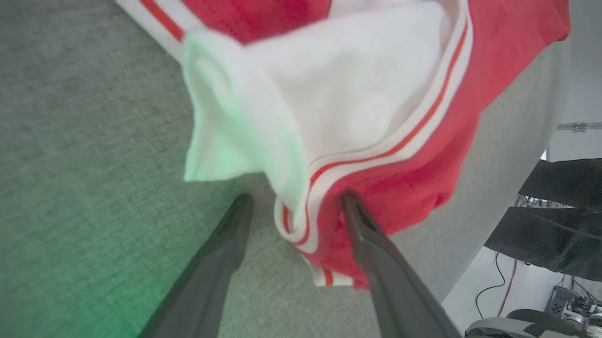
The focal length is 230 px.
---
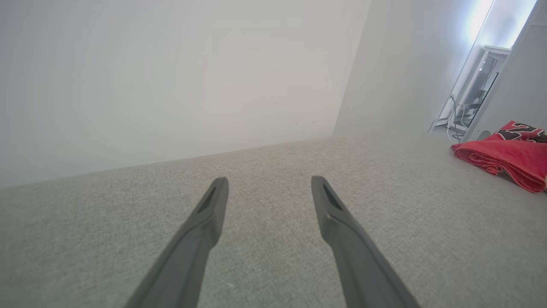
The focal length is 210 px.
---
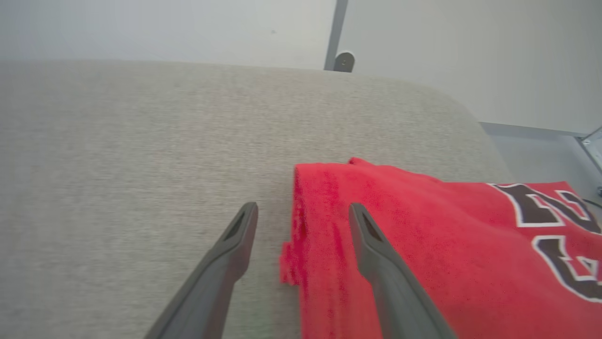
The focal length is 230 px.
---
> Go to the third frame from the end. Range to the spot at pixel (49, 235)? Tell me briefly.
6.4 centimeters, roughly.
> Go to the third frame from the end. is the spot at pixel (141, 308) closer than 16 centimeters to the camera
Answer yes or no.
yes
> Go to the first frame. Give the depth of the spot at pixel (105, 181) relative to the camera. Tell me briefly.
It's 6.9 centimeters away.
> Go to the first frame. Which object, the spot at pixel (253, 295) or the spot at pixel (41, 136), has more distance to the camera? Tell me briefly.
The spot at pixel (253, 295) is the more distant one.
